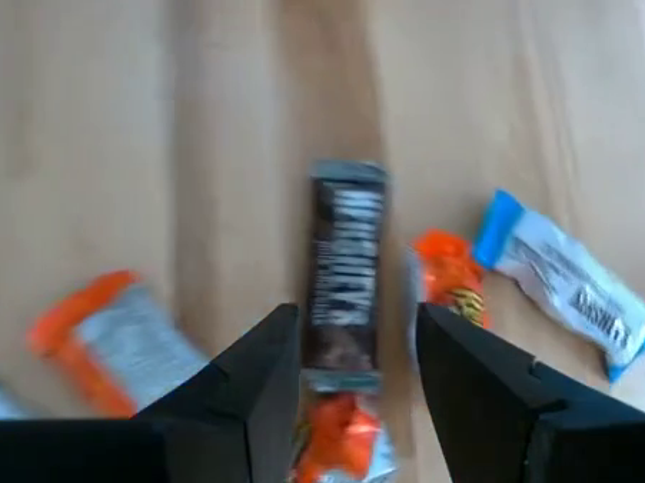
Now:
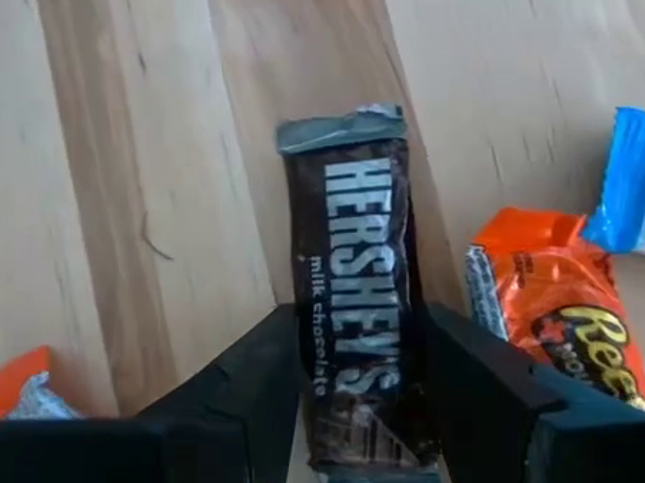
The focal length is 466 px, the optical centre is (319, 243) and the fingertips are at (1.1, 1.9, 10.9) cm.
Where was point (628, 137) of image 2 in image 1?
[500, 206]
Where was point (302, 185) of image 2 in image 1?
[321, 198]
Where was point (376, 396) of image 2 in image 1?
[352, 328]
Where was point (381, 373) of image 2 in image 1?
[357, 315]
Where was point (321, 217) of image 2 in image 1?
[330, 218]
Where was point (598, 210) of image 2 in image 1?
[479, 242]
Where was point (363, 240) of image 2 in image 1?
[355, 234]
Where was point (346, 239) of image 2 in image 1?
[347, 234]
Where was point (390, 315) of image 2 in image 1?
[367, 281]
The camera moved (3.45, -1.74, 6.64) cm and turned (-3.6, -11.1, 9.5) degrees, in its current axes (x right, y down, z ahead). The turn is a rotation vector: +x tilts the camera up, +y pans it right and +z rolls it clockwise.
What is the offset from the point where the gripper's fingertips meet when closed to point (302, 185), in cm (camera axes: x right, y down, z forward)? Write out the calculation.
Same point in image 1: (321, 198)
Lens distortion: small
Without the rotation = (321, 198) rotated by (3.6, 11.1, -9.5) degrees = (402, 160)
Disparity in x = 402 - 302 = 100 px
Pixels from centre = 402 - 319 = 83 px
Depth = (focal length * move right - pixels from centre * move ahead) / disparity = (466 * 3.45 - 83 * 6.64) / 100 = (1607.7 - 551.12) / 100 = 1056.58 / 100 = 10.6 cm
Right of the camera = (x - centre x) * depth / focal length = (302 - 319) * 10.6 / 466 = -0.4 cm
Down from the camera = (y - centre y) * depth / focal length = (185 - 243) * 10.6 / 466 = -1.3 cm
Offset = (right, down, depth) - fingertips = (-0.4, -1.3, 10.6) - (1.1, 1.9, 10.9) = (-1.5, -3.2, -0.3) cm
Is that point where the fingertips would close? no
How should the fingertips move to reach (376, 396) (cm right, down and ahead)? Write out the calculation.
Same point in image 1: (352, 328)
Lens distortion: small
Without the rotation = (352, 328) rotated by (3.6, 11.1, -9.5) degrees = (456, 286)
Disparity in y = 286 - 396 = -110 px
Pixels from centre = 286 - 243 = 43 px
Depth = (focal length * move down - pixels from centre * move ahead) / disparity = (466 * (-1.74) - 43 * 6.64) / (-110) = (-810.84 - 285.52) / (-110) = -1096.36 / (-110) = 10.0 cm
Right of the camera = (x - centre x) * depth / focal length = (376 - 319) * 10.0 / 466 = 1.2 cm
Down from the camera = (y - centre y) * depth / focal length = (396 - 243) * 10.0 / 466 = 3.3 cm
Offset = (right, down, depth) - fingertips = (1.2, 3.3, 10.0) - (1.1, 1.9, 10.9) = (0.1, 1.4, -0.9) cm
Is that point where the fingertips would close? maybe
